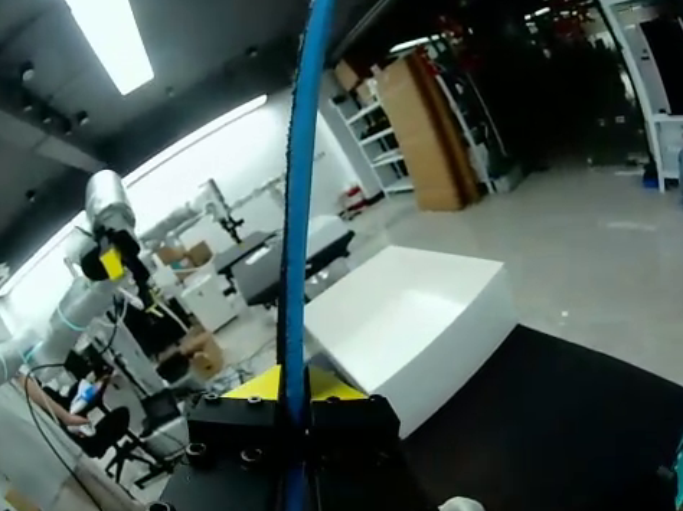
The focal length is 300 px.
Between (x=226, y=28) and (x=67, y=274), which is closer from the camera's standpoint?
(x=226, y=28)

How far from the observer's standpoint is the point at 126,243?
40.3 cm

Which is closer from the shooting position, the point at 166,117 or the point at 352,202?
the point at 166,117

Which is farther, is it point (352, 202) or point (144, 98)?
point (352, 202)

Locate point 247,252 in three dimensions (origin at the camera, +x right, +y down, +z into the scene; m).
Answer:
(-0.868, -0.029, 2.724)

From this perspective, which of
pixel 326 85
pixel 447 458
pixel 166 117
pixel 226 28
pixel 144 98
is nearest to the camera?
pixel 447 458

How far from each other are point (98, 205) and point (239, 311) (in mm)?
3609

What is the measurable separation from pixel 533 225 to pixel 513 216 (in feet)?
1.039

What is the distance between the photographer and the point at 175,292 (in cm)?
398.4

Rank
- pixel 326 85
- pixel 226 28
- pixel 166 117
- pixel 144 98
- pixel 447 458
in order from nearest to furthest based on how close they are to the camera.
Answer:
pixel 447 458
pixel 226 28
pixel 144 98
pixel 166 117
pixel 326 85

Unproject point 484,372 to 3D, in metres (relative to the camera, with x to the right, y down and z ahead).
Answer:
(0.255, 0.198, 0.462)

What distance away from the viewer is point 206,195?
1.464 metres

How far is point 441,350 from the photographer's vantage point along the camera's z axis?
415mm

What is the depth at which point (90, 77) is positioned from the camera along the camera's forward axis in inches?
77.54

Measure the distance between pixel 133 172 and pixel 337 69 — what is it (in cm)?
366.2

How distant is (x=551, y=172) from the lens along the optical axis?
8.931ft

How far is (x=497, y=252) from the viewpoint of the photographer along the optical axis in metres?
2.147

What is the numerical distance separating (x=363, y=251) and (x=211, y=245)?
7.579ft

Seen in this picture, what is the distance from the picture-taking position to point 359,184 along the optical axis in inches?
209.08

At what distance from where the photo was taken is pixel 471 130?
2.958m

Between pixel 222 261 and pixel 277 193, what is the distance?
142.6 cm

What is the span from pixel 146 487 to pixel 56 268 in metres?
4.010

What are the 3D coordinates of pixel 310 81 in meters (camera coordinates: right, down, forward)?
(-0.008, -0.053, 0.082)
